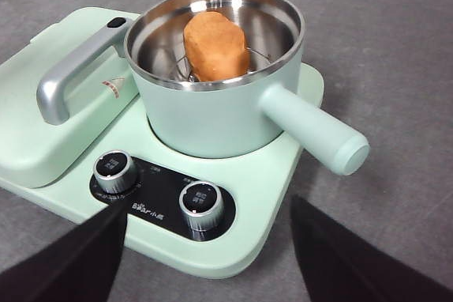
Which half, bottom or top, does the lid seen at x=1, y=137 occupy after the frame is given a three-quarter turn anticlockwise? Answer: top
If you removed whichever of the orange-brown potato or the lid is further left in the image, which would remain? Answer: the orange-brown potato
